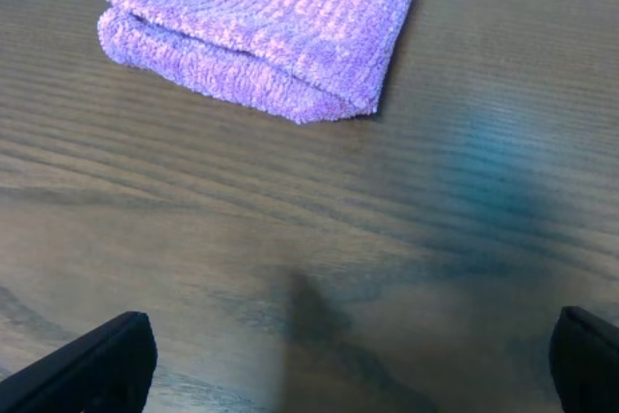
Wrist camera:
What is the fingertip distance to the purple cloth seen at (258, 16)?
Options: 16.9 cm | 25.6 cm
16.9 cm
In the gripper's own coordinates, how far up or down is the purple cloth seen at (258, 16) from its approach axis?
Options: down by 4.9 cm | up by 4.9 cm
up by 4.9 cm
